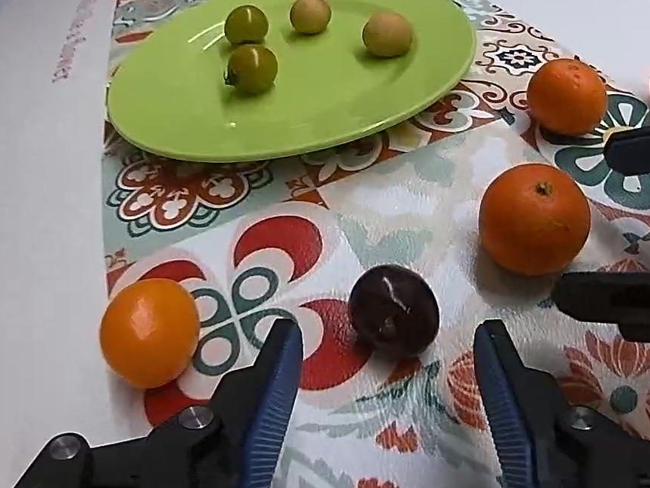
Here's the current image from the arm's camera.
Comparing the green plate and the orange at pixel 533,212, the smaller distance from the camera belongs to the orange.
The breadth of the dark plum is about 2.9 centimetres.
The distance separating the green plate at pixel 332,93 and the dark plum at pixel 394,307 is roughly 14.0 centimetres.
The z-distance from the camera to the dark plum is 13.3 centimetres.
